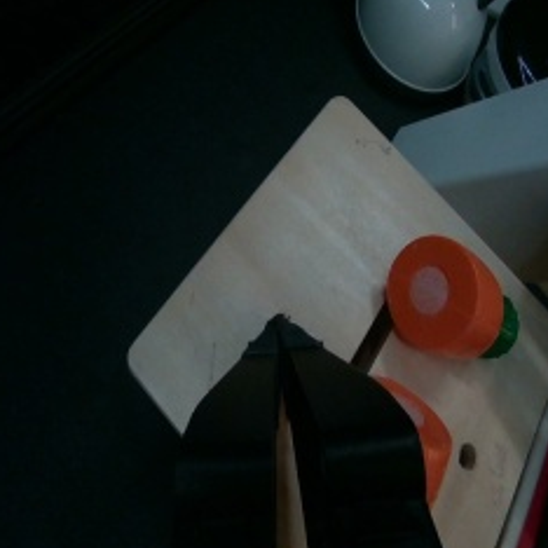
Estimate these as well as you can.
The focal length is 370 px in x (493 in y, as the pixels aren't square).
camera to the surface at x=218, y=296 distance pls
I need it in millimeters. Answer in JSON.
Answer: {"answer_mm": 150}
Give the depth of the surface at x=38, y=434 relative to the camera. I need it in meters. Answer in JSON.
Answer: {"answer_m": 0.258}
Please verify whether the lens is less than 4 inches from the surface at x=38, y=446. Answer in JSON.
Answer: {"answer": false}
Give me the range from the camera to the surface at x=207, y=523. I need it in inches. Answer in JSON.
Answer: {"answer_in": 2.7}
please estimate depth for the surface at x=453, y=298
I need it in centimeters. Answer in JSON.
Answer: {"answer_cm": 13.5}
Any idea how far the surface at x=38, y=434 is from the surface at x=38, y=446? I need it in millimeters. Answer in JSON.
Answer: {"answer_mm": 6}
